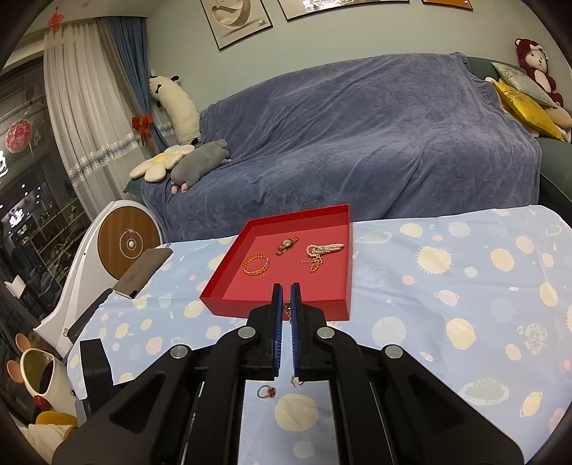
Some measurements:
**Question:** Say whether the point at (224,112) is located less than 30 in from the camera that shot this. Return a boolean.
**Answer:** false

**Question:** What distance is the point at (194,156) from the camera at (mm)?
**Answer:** 1241 mm

